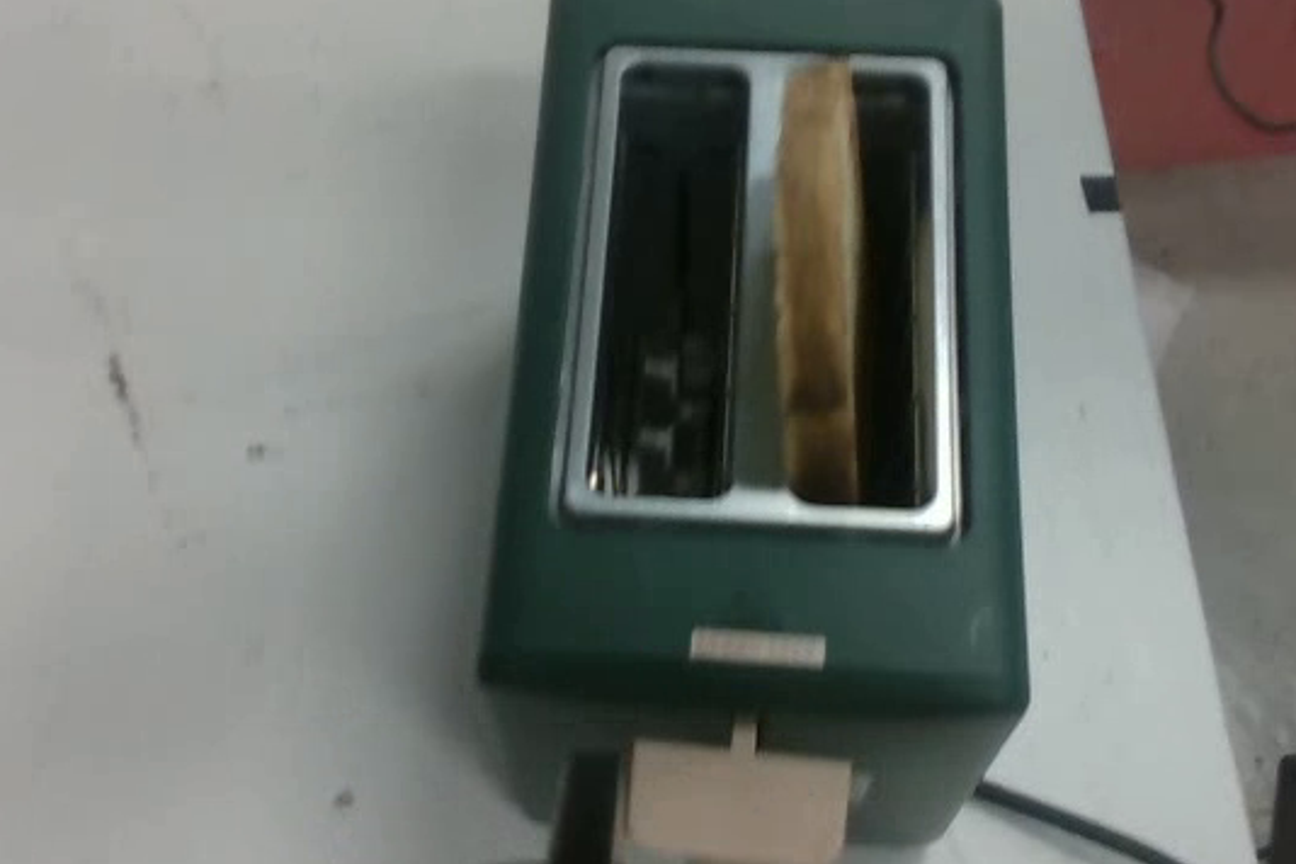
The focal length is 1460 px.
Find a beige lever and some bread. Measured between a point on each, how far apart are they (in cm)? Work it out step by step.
Beige lever: at (736, 809), depth: about 33.0 cm
Bread: at (819, 275), depth: about 31.4 cm
Offset across the image: about 11.9 cm
Depth offset = 33.0 - 31.4 = 1.6 cm
Straight-line distance = sqrt(offset across the image^2 + depth offset^2) = sqrt(11.9^2 + 1.6^2) = 12.0 cm
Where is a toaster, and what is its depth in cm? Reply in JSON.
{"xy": [751, 603], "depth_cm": 33.5}
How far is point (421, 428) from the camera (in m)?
0.536
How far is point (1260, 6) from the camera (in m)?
1.130
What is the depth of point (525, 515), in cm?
34.3
